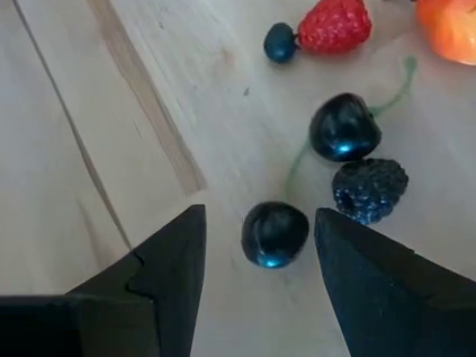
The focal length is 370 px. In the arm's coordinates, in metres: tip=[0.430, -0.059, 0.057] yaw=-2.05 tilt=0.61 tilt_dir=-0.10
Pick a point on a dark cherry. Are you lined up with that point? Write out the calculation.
Dark cherry: pixel (276, 234)
Spot straight below the gripper: (272, 223)
Offset right in the picture ≈ 0.002 m
Offset up in the picture ≈ -0.004 m
Picture right, in the arm's axes = (cos(yaw), sin(yaw)) = (cos(-2.05), sin(-2.05)) = (-0.461, -0.887)
Picture up, in the arm's axes = (-sin(yaw), cos(yaw)) = (0.887, -0.461)
Move = offset right · picture right + offset up · picture up = 0.002 · (-0.461, -0.887) + (-0.004) · (0.887, -0.461) = (-0.004, 0.000) m
Target = tip + move = (0.430, -0.059) + (-0.004, 0.000) = (0.426, -0.059) m
Length of the move = √((-0.004)² + 0.000²) = 0.004 m
Lined up (within 0.02 m)? 0.004 < 0.02, so yes
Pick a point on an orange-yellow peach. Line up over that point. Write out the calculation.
Orange-yellow peach: pixel (473, 15)
Spot straight below the gripper: (272, 223)
Offset right in the picture ≈ 0.070 m
Offset up in the picture ≈ 0.065 m
Picture right, in the arm's axes = (cos(yaw), sin(yaw)) = (cos(-2.05), sin(-2.05)) = (-0.461, -0.887)
Picture up, in the arm's axes = (-sin(yaw), cos(yaw)) = (0.887, -0.461)
Move = offset right · picture right + offset up · picture up = 0.070 · (-0.461, -0.887) + 0.065 · (0.887, -0.461) = (0.025, -0.092) m
Target = tip + move = (0.430, -0.059) + (0.025, -0.092) = (0.455, -0.151) m
Length of the move = √(0.025² + (-0.092)²) = 0.095 m
Lined up already (within 0.02 m)? 0.095 ≥ 0.02, so no
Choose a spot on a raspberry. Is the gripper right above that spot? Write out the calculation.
Raspberry: pixel (334, 21)
Spot straight below the gripper: (272, 223)
Offset right in the picture ≈ 0.027 m
Offset up in the picture ≈ 0.074 m
Picture right, in the arm's axes = (cos(yaw), sin(yaw)) = (cos(-2.05), sin(-2.05)) = (-0.461, -0.887)
Picture up, in the arm's axes = (-sin(yaw), cos(yaw)) = (0.887, -0.461)
Move = offset right · picture right + offset up · picture up = 0.027 · (-0.461, -0.887) + 0.074 · (0.887, -0.461) = (0.053, -0.058) m
Target = tip + move = (0.430, -0.059) + (0.053, -0.058) = (0.483, -0.117) m
Length of the move = √(0.053² + (-0.058)²) = 0.079 m
Lined up (within 0.02 m)? 0.079 ≥ 0.02, so no
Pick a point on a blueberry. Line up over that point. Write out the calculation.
Blueberry: pixel (280, 42)
Spot straight below the gripper: (272, 223)
Offset right in the picture ≈ 0.006 m
Offset up in the picture ≈ 0.071 m
Picture right, in the arm's axes = (cos(yaw), sin(yaw)) = (cos(-2.05), sin(-2.05)) = (-0.461, -0.887)
Picture up, in the arm's axes = (-sin(yaw), cos(yaw)) = (0.887, -0.461)
Move = offset right · picture right + offset up · picture up = 0.006 · (-0.461, -0.887) + 0.071 · (0.887, -0.461) = (0.060, -0.038) m
Target = tip + move = (0.430, -0.059) + (0.060, -0.038) = (0.490, -0.097) m
Length of the move = √(0.060² + (-0.038)²) = 0.071 m
Lined up already (within 0.02 m)? 0.071 ≥ 0.02, so no
